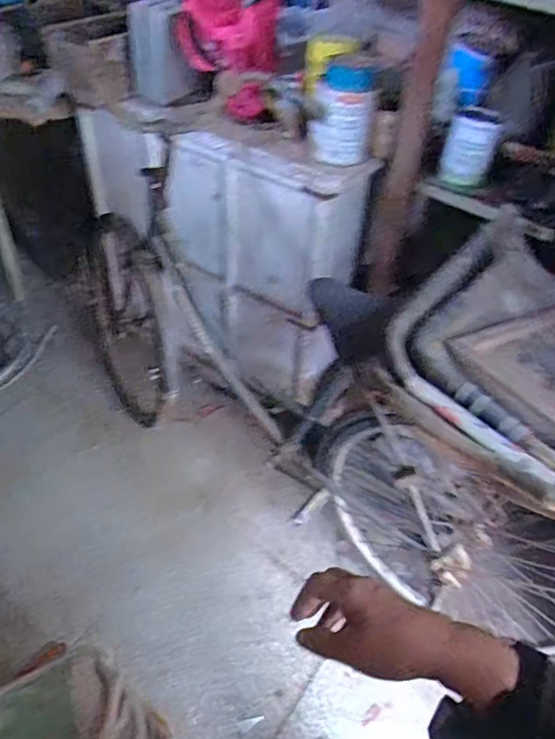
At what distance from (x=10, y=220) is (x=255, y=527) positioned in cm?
134.5

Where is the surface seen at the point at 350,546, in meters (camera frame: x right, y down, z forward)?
(0.185, 0.447, 1.406)

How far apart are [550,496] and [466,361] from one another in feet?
0.860

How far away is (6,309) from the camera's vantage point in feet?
6.701

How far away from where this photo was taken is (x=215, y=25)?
117.4 centimetres

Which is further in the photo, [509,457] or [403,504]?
[403,504]

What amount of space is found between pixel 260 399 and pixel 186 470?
0.367m

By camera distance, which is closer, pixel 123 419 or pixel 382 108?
pixel 382 108

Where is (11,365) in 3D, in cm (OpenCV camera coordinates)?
(-88.3, -1.2, 185.4)

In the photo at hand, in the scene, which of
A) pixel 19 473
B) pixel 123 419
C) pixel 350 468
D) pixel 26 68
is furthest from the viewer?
pixel 123 419

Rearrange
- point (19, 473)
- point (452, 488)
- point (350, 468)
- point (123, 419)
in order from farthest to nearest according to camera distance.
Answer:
point (123, 419) → point (19, 473) → point (350, 468) → point (452, 488)

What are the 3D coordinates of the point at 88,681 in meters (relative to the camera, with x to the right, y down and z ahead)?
(-0.312, 0.517, 0.924)

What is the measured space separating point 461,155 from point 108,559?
4.297 feet

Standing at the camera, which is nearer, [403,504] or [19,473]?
[403,504]

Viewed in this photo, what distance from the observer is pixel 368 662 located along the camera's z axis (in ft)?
1.364

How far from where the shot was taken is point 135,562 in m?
1.499

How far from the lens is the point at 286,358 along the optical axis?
1.560m

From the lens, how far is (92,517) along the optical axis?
5.010ft

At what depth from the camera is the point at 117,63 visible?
1351mm

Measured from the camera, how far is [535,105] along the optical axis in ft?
4.126

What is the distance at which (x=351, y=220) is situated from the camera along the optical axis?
1374 mm

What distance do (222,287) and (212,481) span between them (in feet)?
1.783

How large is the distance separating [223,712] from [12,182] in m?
1.653
